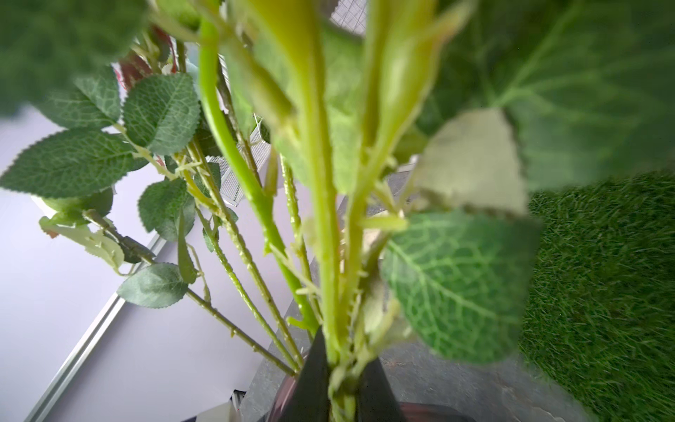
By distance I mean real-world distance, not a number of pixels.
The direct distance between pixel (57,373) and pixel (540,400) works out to 33.7 inches.
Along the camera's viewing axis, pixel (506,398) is 9.9 inches out.
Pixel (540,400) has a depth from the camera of 9.1 inches.
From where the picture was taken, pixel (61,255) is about 20.4 inches away.
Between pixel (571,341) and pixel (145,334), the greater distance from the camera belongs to pixel (145,334).
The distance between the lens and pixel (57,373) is 19.9 inches.
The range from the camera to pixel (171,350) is 24.2 inches.
